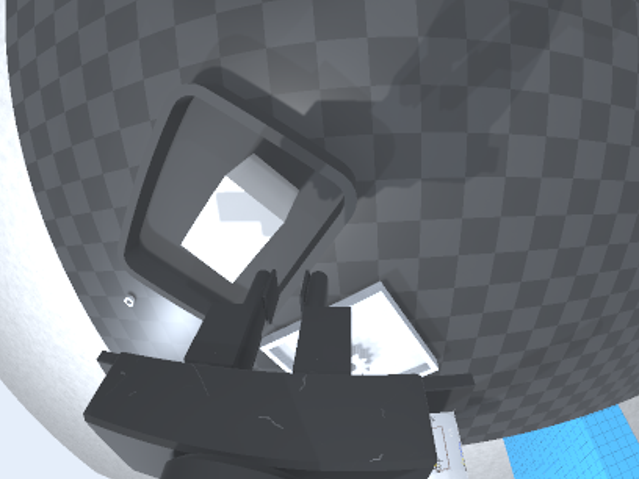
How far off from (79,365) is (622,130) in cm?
259.4

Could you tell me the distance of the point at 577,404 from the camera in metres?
0.319

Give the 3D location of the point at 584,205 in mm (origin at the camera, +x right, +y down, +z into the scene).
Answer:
(207, -28, 191)

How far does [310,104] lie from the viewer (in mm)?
186

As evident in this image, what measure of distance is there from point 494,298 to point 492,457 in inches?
98.35

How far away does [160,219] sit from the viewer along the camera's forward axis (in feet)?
0.758

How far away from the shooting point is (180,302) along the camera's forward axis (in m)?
0.238

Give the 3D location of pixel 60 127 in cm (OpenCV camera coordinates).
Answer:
(-22.5, -9.5, 20.3)

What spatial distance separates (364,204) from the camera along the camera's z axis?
0.213 m

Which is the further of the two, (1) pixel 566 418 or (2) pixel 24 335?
(2) pixel 24 335

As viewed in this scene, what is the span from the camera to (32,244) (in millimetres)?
1211

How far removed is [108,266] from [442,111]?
0.310 metres

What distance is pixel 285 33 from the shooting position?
16.6 cm

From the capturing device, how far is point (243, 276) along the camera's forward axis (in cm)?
24.7

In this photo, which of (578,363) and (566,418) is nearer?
(578,363)

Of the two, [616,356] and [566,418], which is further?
[566,418]

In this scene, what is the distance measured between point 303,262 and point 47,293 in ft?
6.385

